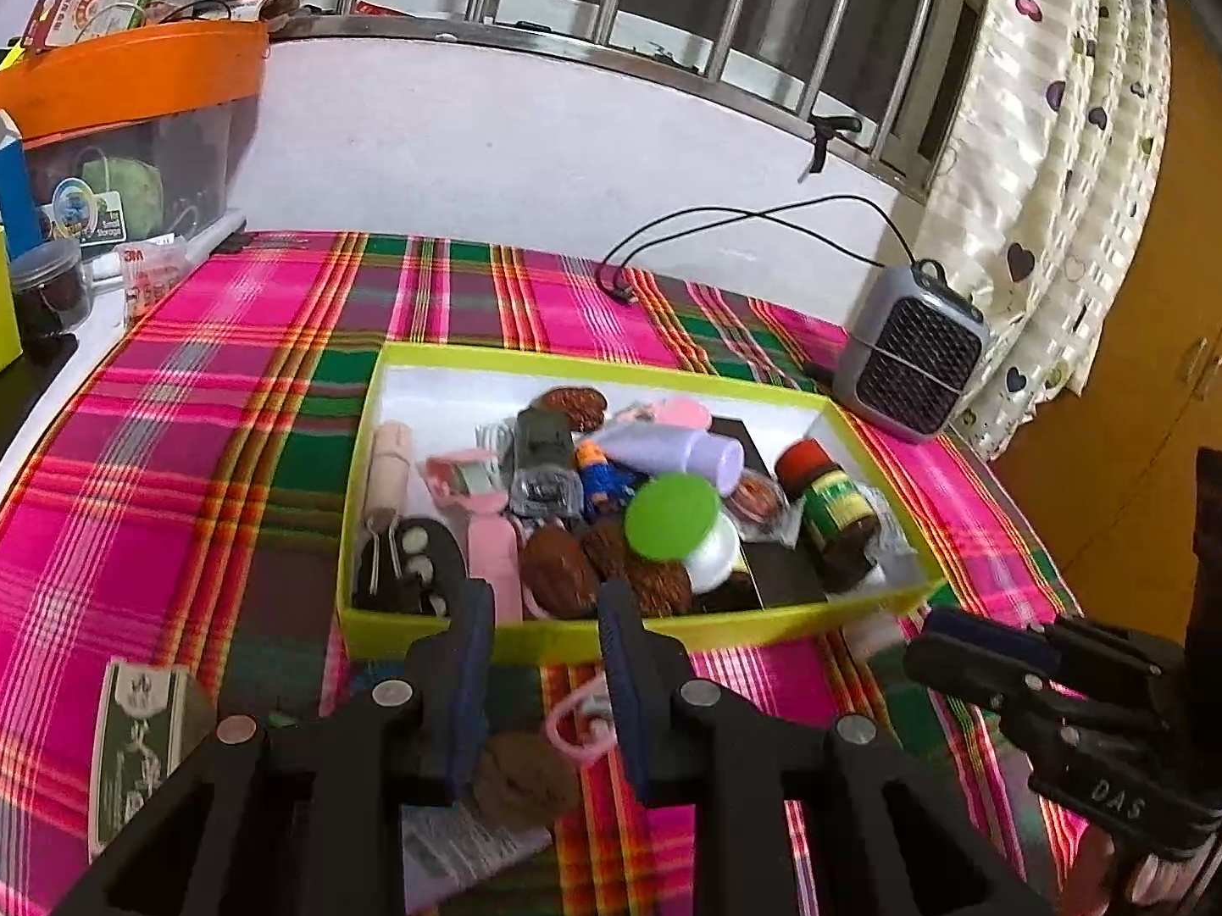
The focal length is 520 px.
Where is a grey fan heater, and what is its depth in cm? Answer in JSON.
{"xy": [918, 337], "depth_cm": 32.1}
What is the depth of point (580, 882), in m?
0.120
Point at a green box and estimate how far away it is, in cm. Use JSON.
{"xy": [490, 384], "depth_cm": 26.6}
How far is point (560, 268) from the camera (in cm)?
45.6
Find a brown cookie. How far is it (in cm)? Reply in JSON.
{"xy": [555, 571], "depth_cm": 16.5}
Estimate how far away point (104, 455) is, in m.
0.188
